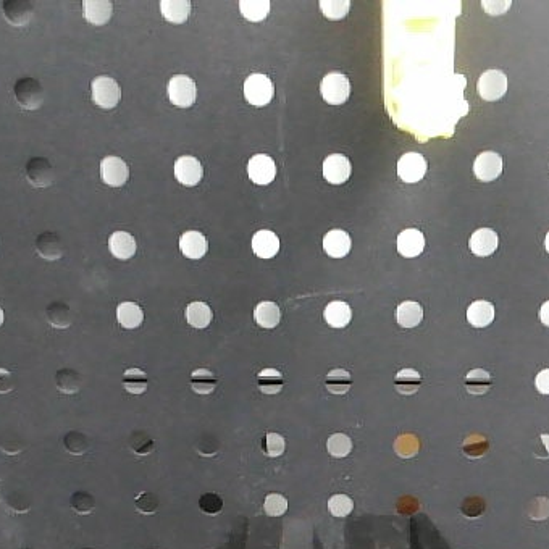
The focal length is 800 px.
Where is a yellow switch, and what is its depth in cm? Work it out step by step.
Pixel: (422, 89)
Endpoints: (383, 71), (454, 70)
Apparent span = sqrt((454 - 383)^2 + (71 - 70)^2) = 71 px
True span: about 1.4 cm
Depth = focal length * true span / apparent span = 800 * 1.4 / 71 = 15.8 cm
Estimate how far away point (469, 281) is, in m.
0.18
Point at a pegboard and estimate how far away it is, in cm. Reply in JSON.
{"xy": [146, 286], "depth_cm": 18.4}
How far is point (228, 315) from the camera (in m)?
0.18
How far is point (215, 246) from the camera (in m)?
0.18
